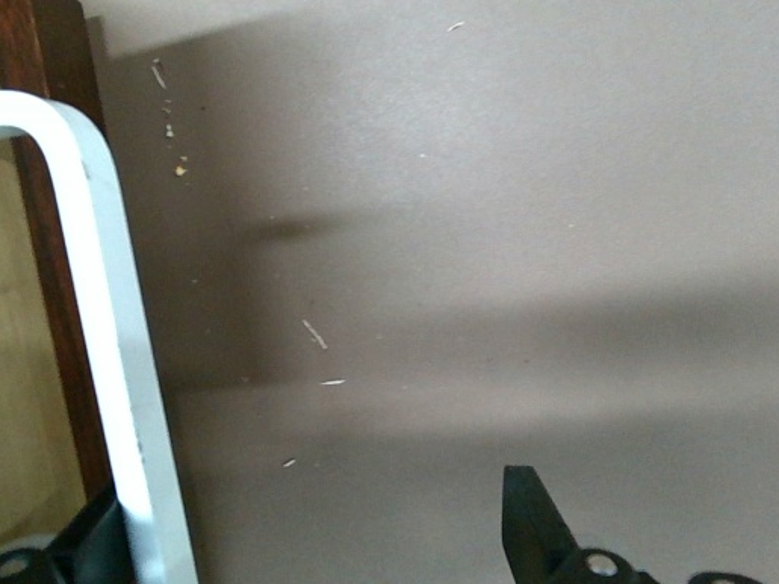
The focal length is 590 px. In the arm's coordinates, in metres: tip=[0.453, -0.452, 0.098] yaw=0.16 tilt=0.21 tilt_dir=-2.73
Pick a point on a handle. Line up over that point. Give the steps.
Handle: pixel (109, 344)
Going straight down, the gripper lands at: (394, 360)
Offset right in the image ≈ -0.036 m
Offset up in the image ≈ 0.050 m
Image right, in the arm's axes = (cos(yaw), sin(yaw)) = (cos(0.16), sin(0.16)) = (0.987, 0.159)
Image up, in the arm's axes = (-sin(yaw), cos(yaw)) = (-0.159, 0.987)
Move = offset right × image right + offset up × image up = -0.036 × (0.987, 0.159) + 0.050 × (-0.159, 0.987) = (-0.043, 0.044) m
Target = tip + move = (0.453, -0.452) + (-0.043, 0.044) = (0.410, -0.408) m
Distance to move = √((-0.043)² + 0.044²) = 0.062 m
Lined up to begin with (within 0.02 m)? 0.062 ≥ 0.02, so no
